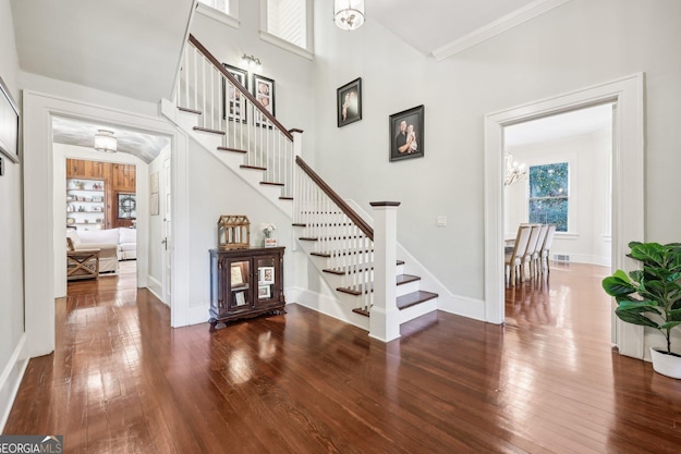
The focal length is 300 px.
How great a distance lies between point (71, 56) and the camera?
7.88ft

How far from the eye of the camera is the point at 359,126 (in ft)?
16.1

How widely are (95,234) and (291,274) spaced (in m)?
5.84

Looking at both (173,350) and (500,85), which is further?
(500,85)

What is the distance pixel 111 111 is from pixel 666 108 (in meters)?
4.88

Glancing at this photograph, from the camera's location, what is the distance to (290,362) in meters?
2.45

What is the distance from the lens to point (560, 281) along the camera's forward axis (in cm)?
532

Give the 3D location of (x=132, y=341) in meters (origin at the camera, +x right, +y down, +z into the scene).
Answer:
(-2.01, 1.11, 2.90)

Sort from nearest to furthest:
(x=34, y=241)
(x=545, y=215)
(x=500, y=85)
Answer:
(x=34, y=241)
(x=500, y=85)
(x=545, y=215)

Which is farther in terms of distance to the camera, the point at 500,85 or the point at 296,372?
the point at 500,85

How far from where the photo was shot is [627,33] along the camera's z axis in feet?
8.18

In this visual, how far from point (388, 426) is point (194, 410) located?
3.82 feet

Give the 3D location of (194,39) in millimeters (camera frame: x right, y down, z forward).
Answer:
(-1815, -2329, 3706)

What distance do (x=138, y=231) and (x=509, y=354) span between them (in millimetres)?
5676

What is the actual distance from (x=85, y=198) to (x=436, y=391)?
37.5 feet

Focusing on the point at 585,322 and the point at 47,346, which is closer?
the point at 47,346

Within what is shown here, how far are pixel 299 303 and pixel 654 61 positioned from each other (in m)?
4.32

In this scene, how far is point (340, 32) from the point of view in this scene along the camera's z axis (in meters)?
5.17

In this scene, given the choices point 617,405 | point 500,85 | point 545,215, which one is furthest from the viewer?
point 545,215

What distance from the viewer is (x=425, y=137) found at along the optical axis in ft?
13.0

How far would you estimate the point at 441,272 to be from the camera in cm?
382

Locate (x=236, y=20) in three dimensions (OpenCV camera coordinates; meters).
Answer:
(-1.67, -3.33, 4.80)

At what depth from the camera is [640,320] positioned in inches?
89.5
